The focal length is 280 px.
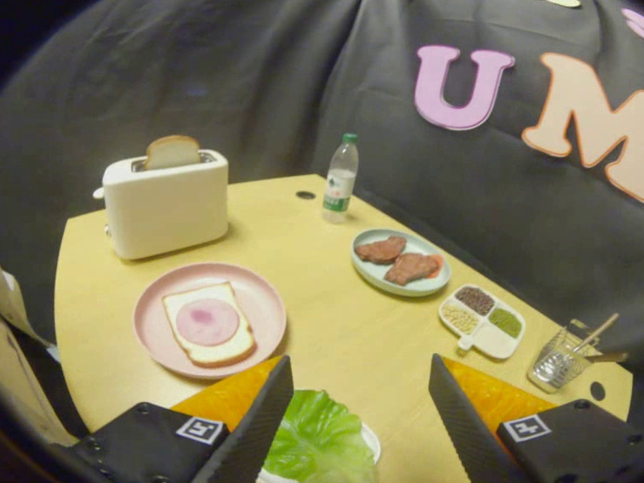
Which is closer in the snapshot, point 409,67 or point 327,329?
point 327,329

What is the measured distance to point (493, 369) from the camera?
1.055 feet

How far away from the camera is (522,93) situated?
0.42 m

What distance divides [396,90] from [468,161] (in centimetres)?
34.8

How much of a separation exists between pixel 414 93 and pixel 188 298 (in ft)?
2.58

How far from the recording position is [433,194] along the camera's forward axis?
72.0 cm

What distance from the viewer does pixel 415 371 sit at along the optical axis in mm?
328

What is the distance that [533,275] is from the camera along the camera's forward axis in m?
0.52

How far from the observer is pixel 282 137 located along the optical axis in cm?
98.4

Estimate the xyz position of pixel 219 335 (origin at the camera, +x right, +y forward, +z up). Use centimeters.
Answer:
(-13.6, 32.2, -13.3)

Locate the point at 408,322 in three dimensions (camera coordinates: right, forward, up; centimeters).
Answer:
(13.5, 41.1, -14.9)

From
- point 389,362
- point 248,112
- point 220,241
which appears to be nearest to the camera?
point 389,362

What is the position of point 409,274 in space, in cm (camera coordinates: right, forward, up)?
(16.1, 49.5, -7.0)

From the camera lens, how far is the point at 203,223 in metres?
0.47

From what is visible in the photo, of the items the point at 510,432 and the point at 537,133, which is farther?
the point at 537,133

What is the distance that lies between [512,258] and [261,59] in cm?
104.9

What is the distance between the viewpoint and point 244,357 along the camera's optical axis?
12.26 inches

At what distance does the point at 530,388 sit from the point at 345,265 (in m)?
0.42

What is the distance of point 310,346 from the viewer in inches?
14.24

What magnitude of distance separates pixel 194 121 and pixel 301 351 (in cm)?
87.3

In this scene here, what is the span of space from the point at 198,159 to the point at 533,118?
2.226 ft

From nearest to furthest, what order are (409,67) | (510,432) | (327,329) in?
(510,432) → (327,329) → (409,67)

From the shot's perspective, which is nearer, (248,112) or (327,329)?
(327,329)
